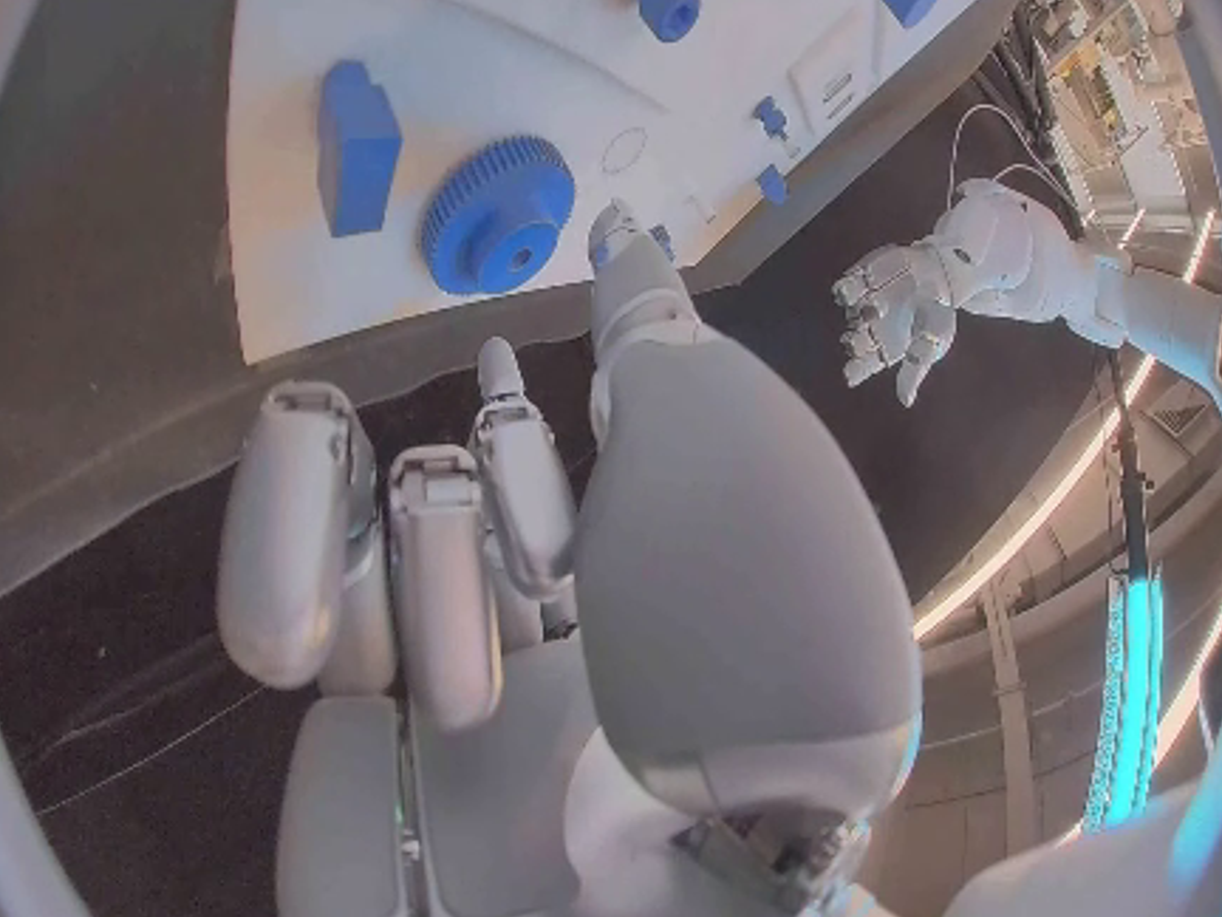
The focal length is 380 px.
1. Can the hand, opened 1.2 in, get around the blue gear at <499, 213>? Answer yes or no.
no
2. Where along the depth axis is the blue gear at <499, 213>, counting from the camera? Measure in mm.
~118 mm
